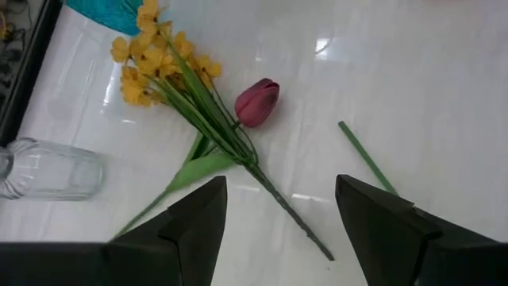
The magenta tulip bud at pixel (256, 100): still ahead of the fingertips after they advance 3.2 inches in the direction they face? yes
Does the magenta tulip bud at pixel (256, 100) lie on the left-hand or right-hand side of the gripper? left
